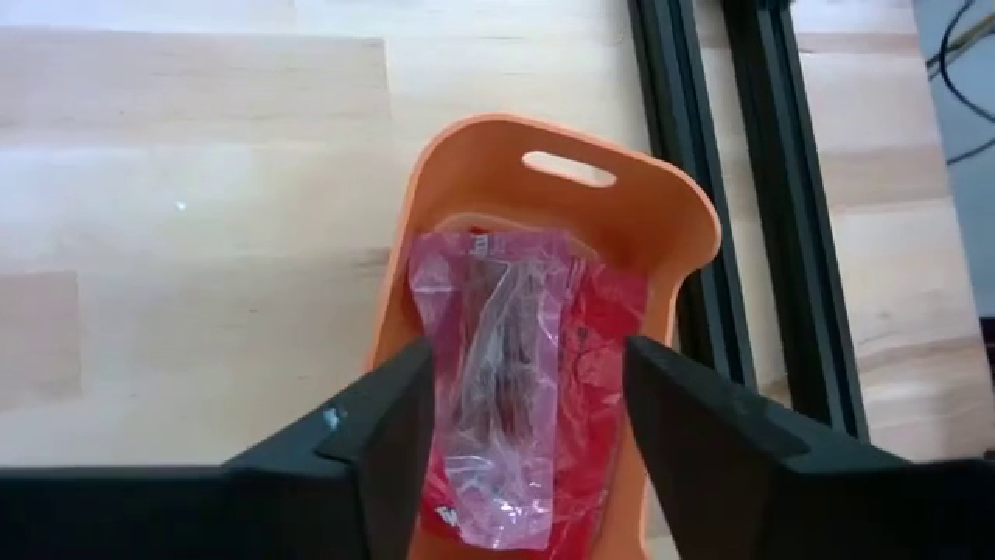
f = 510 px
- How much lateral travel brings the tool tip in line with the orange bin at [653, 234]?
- Right by 48 mm.
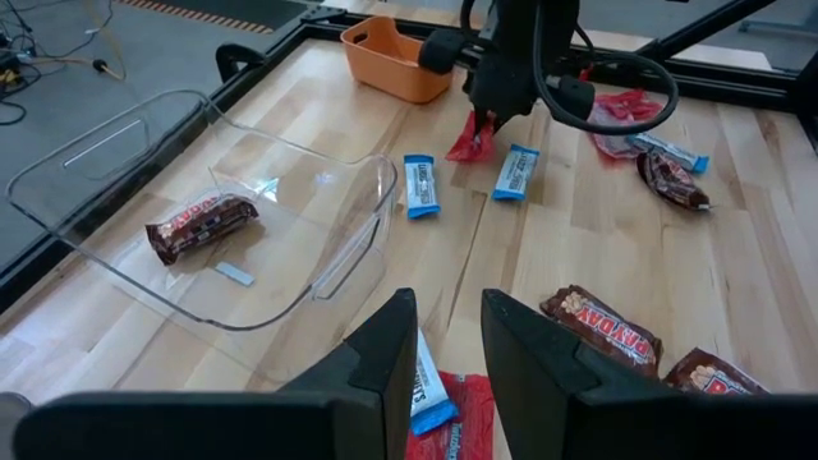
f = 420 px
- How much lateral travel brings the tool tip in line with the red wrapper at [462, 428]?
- Right by 23 mm.
